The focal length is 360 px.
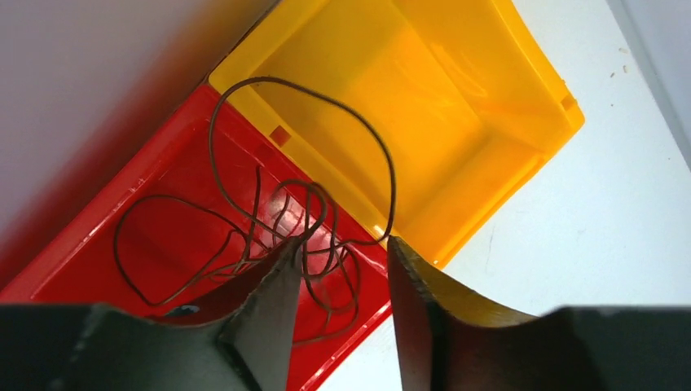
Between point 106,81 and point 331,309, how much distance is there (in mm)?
198

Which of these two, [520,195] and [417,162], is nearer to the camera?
[417,162]

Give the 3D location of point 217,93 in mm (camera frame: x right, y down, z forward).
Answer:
(-53, -42, 141)

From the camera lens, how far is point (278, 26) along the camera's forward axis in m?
0.136

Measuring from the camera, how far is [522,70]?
173mm

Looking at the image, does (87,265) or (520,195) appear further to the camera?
(520,195)

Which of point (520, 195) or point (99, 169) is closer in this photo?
point (99, 169)

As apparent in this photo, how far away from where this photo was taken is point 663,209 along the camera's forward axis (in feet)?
1.049

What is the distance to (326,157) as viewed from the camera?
8.98 inches

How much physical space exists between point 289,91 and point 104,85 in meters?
0.103

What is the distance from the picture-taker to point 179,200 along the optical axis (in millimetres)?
213

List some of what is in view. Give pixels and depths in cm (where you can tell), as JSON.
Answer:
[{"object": "dark wire", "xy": [307, 213]}, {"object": "yellow bin", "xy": [456, 106], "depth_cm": 23.8}, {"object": "red bin", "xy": [163, 187], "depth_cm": 21.2}]

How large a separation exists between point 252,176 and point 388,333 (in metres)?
0.173

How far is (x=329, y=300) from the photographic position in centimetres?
25.1

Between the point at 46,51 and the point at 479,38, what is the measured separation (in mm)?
228

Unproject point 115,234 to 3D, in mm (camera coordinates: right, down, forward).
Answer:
(-138, 21, 204)

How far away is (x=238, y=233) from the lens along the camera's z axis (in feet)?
0.751

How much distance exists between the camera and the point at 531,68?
166 mm
